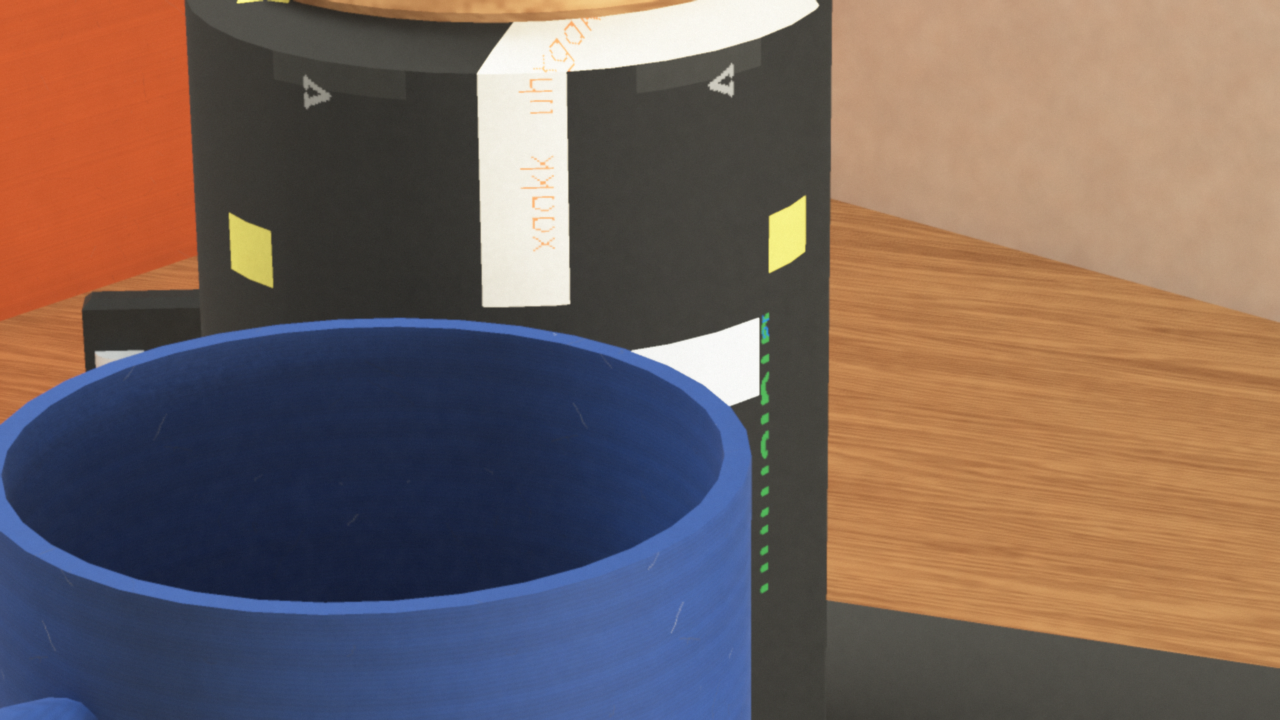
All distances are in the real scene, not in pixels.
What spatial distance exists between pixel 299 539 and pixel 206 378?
26 millimetres

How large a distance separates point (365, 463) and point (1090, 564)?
352.6cm

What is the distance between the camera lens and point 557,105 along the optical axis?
512 millimetres

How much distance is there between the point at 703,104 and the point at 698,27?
1.0 centimetres

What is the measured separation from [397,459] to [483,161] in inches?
1.72

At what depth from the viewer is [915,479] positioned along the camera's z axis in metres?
4.190

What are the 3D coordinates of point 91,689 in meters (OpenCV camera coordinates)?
(-0.058, 0.035, 0.424)

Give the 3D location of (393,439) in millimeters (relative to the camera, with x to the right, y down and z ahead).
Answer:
(-31, 10, 494)

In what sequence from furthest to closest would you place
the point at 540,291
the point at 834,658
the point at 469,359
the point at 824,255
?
the point at 834,658
the point at 824,255
the point at 540,291
the point at 469,359

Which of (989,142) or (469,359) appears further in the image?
(989,142)

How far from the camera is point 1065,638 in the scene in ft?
2.132

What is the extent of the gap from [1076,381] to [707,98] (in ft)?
12.986

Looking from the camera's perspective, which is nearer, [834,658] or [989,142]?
[834,658]

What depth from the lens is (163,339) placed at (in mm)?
2258

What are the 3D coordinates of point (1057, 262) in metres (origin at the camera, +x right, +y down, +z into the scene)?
(0.504, -0.118, 4.817)

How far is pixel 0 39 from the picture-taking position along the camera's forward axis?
179.38 inches

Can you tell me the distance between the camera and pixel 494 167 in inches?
20.26

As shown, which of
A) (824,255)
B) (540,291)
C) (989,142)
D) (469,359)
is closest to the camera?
(469,359)

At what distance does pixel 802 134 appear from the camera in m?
0.539

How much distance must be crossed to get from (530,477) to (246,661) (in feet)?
0.277

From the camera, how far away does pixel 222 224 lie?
0.541 m

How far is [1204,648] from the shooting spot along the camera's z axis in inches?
149.50
